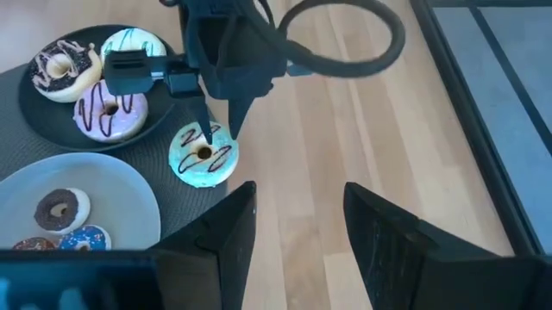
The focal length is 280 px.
### Side offset from my fingertips to the blue sprinkled donut near x=89, y=238?
Left: 20.5cm

### Side offset from my fingertips to the grey plate near x=95, y=172?
Left: 22.7cm

### Side offset from my fingertips to the small brown donut near x=39, y=242?
Left: 25.5cm

### Side offset from my fingertips to the tiny donut near x=202, y=163?
Left: 9.5cm

### Does the hand have to go higher or lower in its camera image to point at the small brown donut near x=39, y=242?
Down

### How far must the end effector move forward until its tips are level with the grey plate near x=95, y=172?
20.6cm

### Estimate how much forward motion is left before the fingertips draw even with the tiny donut near x=202, y=163.
20.1cm

